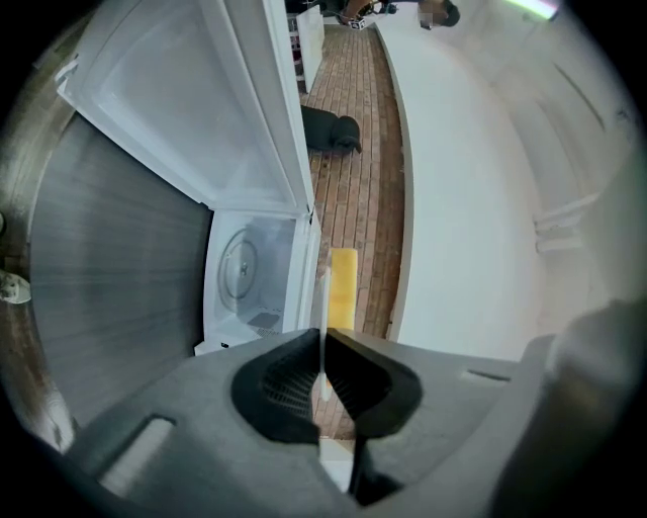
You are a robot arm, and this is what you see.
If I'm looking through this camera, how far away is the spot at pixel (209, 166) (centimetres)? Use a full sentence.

The camera sees the spot at pixel (209, 166) at a depth of 16.9 centimetres.

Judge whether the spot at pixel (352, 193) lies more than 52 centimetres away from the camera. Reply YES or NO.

YES

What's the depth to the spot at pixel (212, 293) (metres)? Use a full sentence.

The range from the camera to the spot at pixel (212, 293) is 0.306 metres.

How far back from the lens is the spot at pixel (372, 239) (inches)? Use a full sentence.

The distance between the lens and the spot at pixel (372, 239) is 31.0 inches.

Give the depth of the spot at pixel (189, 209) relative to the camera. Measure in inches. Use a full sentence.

Seen from the camera, the spot at pixel (189, 209) lies at a depth of 10.0 inches.

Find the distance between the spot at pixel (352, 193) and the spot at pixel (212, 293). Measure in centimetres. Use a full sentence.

The estimated distance from the spot at pixel (212, 293) to the spot at pixel (352, 193) is 78.3 centimetres.

